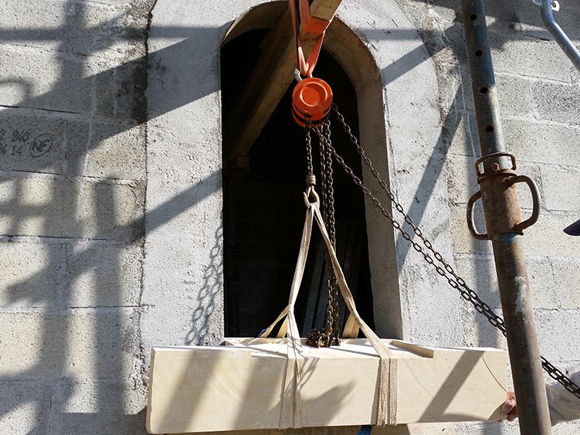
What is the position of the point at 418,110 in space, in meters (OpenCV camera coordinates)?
(0.64, -0.53, 3.19)

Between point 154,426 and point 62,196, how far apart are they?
106 centimetres

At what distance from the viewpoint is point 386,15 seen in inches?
129

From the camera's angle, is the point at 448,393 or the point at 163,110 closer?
the point at 448,393

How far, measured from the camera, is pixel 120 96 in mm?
2683

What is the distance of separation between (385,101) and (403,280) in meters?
0.89

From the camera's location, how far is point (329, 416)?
2008mm

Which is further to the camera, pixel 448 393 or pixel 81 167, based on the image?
pixel 81 167

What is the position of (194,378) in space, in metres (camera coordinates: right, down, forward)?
(-0.28, 0.47, 1.87)

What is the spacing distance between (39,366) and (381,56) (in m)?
2.11

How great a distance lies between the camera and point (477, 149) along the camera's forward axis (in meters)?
3.25

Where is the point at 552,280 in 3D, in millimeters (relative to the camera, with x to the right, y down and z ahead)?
(1288, 311, 3141)

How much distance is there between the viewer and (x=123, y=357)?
2.39m

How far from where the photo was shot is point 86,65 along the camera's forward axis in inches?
105

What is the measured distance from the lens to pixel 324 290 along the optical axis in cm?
445

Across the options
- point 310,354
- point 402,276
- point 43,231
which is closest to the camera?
point 310,354

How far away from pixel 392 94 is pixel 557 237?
1097mm

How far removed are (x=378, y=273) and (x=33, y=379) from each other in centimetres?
156

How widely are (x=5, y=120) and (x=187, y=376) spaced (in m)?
1.33

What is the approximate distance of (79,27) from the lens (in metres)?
2.73

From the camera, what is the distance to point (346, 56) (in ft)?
10.9

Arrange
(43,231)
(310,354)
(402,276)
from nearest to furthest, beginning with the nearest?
(310,354) → (43,231) → (402,276)

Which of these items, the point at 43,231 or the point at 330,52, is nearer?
the point at 43,231
